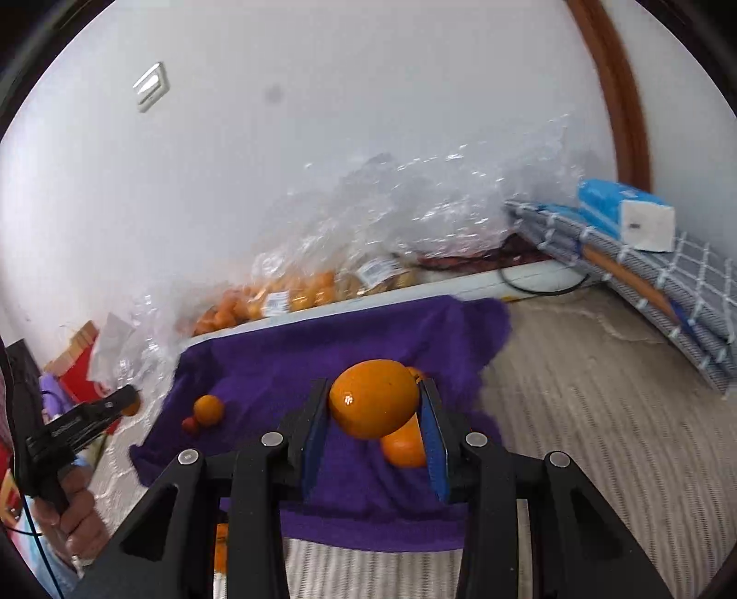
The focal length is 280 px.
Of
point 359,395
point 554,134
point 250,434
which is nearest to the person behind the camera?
point 359,395

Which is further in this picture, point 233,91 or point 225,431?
point 233,91

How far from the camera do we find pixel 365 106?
339 millimetres

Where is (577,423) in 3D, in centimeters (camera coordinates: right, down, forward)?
(14.3, 7.7, 15.1)

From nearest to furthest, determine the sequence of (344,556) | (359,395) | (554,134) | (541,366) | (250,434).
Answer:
(359,395) → (344,556) → (541,366) → (250,434) → (554,134)

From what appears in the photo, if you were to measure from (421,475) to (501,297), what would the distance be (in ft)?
0.630

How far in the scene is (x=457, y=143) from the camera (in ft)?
1.174

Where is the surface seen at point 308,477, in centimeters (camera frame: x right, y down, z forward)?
(-1.9, 4.7, 7.1)

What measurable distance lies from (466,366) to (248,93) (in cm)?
49.2

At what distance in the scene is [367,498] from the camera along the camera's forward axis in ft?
0.513

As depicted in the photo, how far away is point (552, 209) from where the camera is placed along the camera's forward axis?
260 mm

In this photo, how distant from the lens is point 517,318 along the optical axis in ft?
0.850

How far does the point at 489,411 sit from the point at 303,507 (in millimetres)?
153

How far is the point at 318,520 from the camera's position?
12.5cm

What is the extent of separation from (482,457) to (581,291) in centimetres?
28.1

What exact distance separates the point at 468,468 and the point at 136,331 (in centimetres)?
50.4

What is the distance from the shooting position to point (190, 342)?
0.371 m

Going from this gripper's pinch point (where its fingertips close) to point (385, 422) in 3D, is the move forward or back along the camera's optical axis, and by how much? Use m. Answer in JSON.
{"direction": "back", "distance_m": 0.031}

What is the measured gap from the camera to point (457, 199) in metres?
0.345

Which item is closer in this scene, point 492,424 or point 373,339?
point 492,424

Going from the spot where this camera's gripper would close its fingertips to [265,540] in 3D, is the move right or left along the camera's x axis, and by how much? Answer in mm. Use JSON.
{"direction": "left", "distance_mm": 24}

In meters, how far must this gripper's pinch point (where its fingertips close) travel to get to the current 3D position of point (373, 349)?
0.149

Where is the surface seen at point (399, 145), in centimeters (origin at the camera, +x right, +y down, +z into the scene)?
(3.8, -25.0, 36.8)

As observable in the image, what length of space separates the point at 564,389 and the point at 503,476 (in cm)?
16.4

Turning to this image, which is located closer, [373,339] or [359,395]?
[359,395]

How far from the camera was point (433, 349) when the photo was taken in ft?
0.787

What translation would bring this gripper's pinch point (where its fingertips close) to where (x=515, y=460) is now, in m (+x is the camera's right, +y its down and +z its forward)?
(0.041, 0.008, -0.060)
